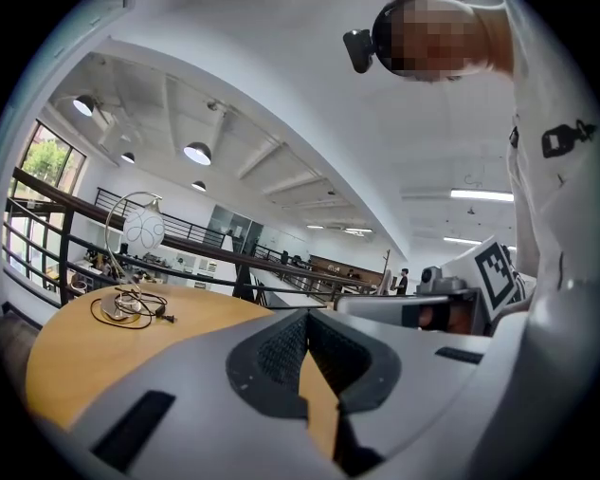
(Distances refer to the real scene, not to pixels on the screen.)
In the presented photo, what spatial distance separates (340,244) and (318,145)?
5846mm

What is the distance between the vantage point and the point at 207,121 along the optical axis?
2.61m

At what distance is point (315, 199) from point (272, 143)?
2.72 meters

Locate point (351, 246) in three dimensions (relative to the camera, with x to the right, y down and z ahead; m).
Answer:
(2.426, 0.293, 6.532)

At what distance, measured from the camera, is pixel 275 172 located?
14.691 feet

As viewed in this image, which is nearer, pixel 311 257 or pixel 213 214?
pixel 213 214

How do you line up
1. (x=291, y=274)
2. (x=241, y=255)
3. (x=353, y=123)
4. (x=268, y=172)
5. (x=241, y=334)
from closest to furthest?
(x=241, y=334) < (x=241, y=255) < (x=291, y=274) < (x=353, y=123) < (x=268, y=172)

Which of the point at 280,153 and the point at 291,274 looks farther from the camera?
the point at 280,153

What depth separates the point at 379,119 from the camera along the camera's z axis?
1.69m

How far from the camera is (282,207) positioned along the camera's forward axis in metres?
6.72

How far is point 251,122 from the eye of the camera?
106.58 inches

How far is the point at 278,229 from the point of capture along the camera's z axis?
6.79 m

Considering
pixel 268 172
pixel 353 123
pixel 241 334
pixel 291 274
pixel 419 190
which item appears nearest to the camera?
pixel 241 334

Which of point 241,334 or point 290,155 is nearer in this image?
point 241,334

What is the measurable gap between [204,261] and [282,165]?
195.90 inches

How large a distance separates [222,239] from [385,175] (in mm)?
6121

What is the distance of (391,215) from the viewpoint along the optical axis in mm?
3034

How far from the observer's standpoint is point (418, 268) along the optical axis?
4492mm

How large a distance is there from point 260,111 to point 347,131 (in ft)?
4.29

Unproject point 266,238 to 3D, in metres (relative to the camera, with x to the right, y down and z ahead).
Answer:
(-1.552, -0.067, 6.589)

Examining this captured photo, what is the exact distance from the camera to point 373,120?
178.4 cm

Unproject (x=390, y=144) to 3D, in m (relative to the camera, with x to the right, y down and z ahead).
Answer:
(1.664, -1.762, 2.067)

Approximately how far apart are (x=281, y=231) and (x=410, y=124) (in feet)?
19.95
